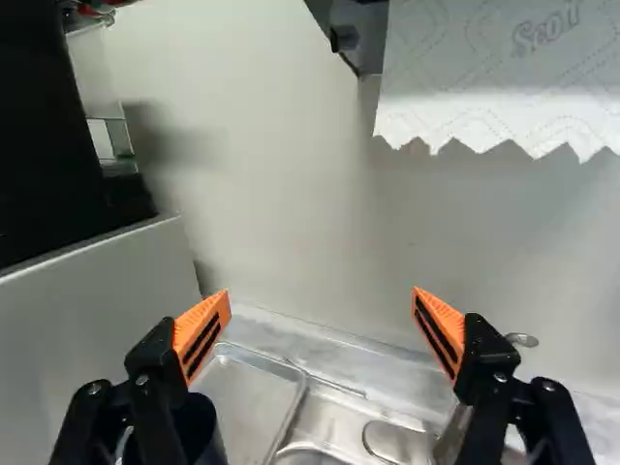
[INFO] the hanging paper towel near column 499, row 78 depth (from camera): 113 mm
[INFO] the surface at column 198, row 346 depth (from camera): 135 mm
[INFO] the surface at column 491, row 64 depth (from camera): 114 mm
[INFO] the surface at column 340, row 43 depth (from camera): 177 mm
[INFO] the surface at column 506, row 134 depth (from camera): 112 mm
